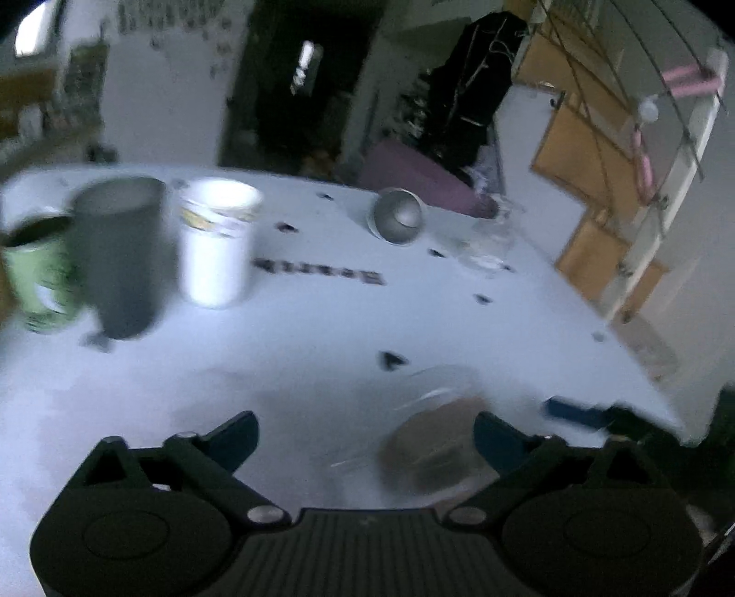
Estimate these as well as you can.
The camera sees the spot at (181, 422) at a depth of 18.8 cm.
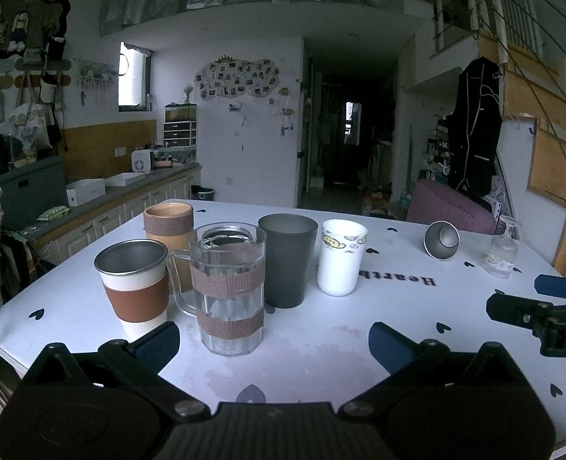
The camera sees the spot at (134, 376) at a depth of 6.7 cm.
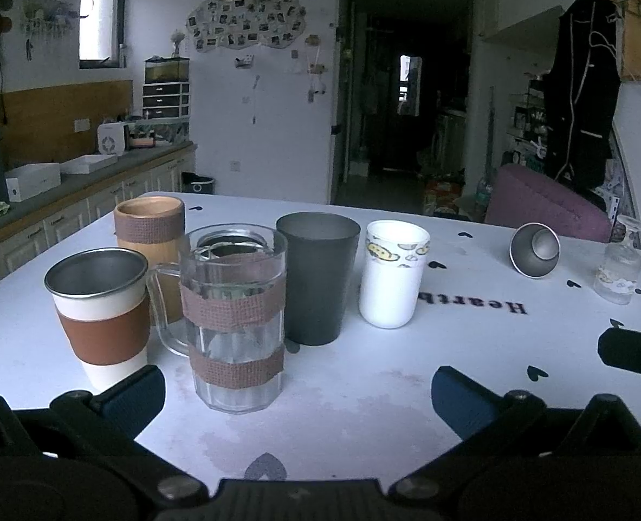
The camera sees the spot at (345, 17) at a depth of 285.6 cm.
